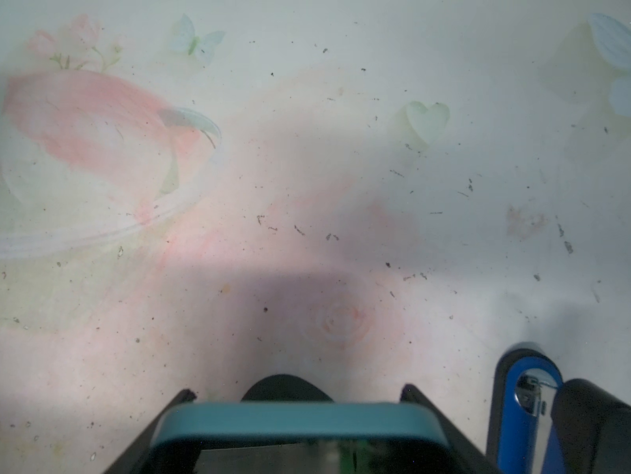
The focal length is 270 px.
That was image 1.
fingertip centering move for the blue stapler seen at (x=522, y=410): 0.154 m to the right, then 0.083 m down
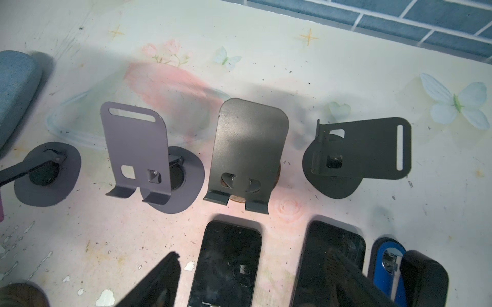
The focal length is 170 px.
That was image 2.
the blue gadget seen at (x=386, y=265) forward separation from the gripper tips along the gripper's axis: 0.069 m
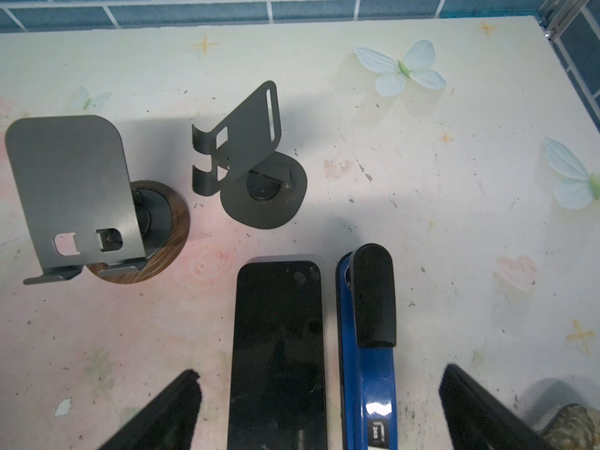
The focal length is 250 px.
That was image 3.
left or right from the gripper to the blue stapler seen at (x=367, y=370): right
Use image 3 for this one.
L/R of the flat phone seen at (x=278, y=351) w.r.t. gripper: left
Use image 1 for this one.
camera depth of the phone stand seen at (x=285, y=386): 0.189 m
